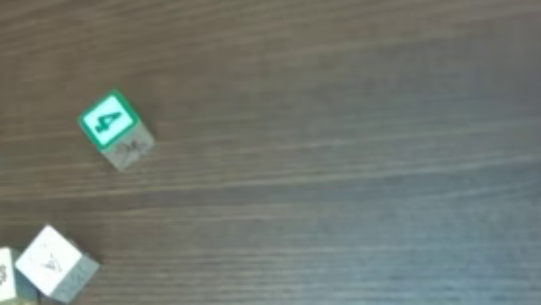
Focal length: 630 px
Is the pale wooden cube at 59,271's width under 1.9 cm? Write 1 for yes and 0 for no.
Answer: 0
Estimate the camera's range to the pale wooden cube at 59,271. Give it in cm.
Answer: 35.0
